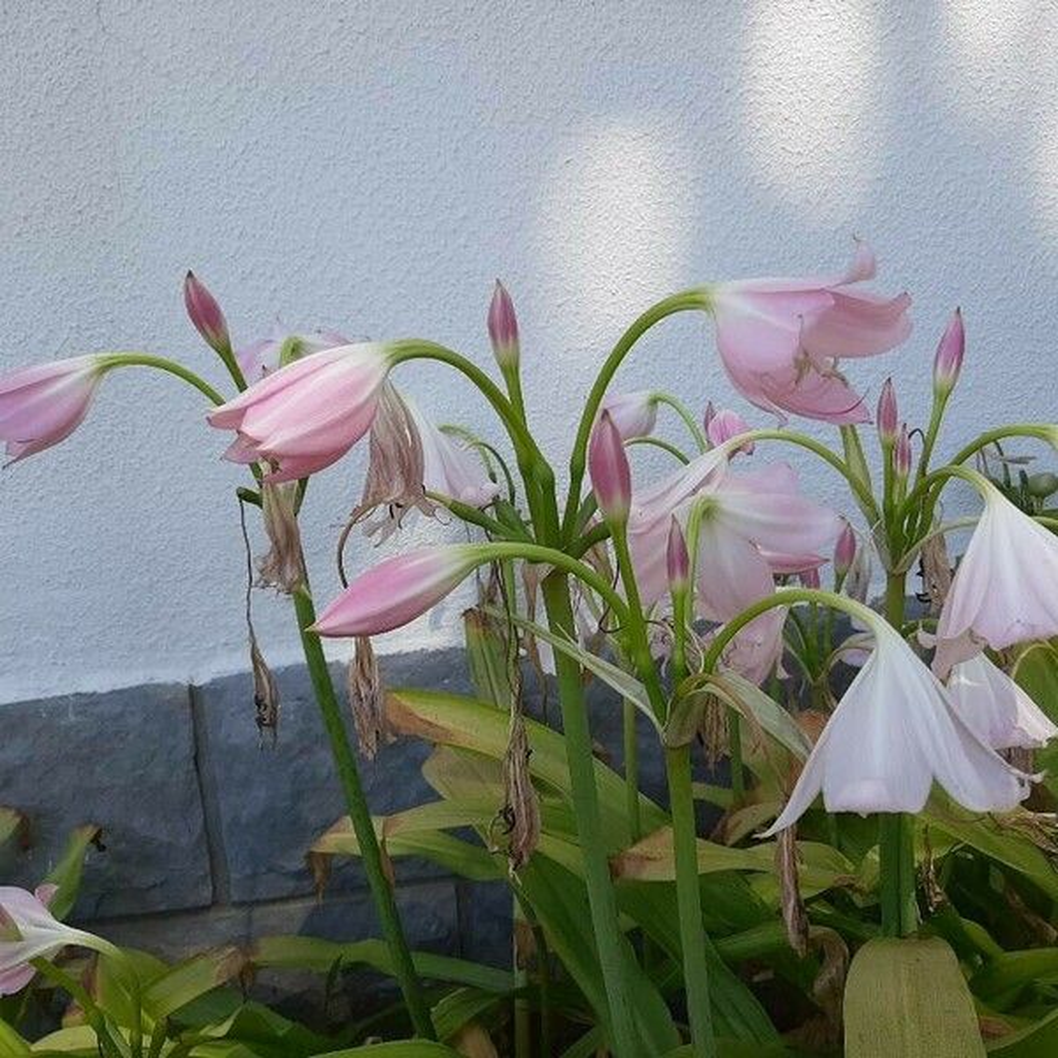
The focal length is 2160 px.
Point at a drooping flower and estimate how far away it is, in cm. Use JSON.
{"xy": [898, 745], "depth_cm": 115.2}
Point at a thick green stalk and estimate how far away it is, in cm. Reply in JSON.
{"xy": [589, 824], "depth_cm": 132.3}
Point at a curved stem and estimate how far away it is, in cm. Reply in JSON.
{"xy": [360, 817], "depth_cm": 151.7}
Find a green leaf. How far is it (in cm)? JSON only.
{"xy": [492, 743], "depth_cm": 159.8}
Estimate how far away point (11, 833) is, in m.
1.972
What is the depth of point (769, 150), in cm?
204.8
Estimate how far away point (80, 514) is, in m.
2.006
